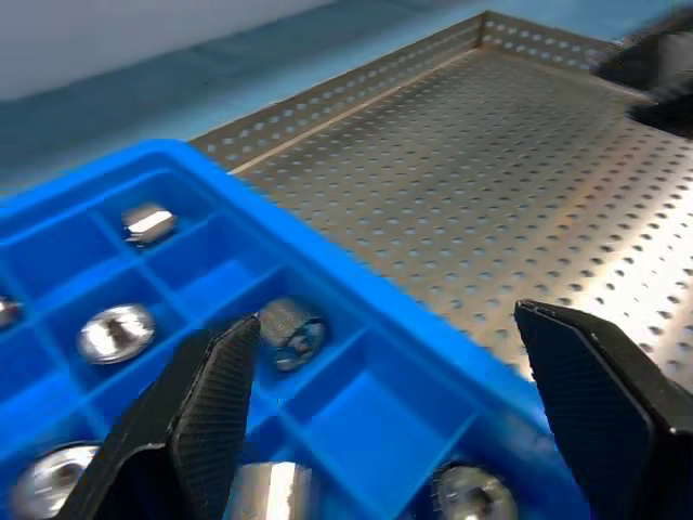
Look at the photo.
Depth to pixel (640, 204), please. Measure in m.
0.311
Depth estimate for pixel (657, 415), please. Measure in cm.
6.1
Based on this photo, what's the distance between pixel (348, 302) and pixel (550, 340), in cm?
10.9
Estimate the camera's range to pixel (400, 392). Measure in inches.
7.7
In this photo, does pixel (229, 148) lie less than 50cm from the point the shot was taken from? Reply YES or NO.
YES
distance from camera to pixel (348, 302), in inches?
7.5
